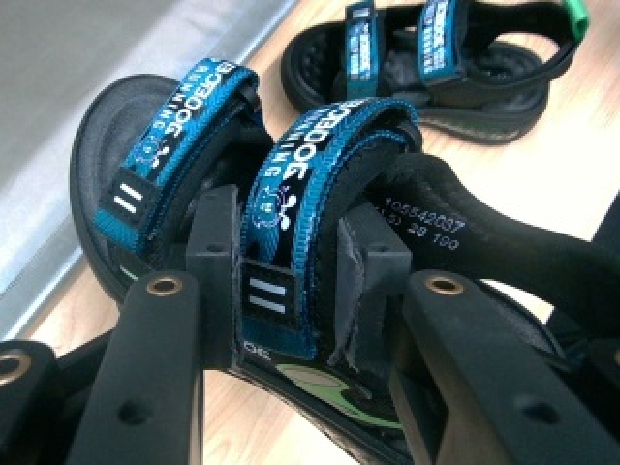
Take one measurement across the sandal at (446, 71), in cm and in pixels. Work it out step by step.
True size ≈ 17.6 cm
Edge pixels: (281, 71), (564, 71)
Size in the image = 564 − 281 = 283 px
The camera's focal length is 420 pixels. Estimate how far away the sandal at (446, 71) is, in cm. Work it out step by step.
Depth = focal length × true size ÷ size in the image = 420 × 17.6 ÷ 283 = 26.1 cm
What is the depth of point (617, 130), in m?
0.315
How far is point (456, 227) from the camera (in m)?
0.100
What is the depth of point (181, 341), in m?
0.063
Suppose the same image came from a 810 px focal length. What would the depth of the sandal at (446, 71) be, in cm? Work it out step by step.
Depth = focal length × true size ÷ size in the image = 810 × 17.6 ÷ 283 = 50.4 cm
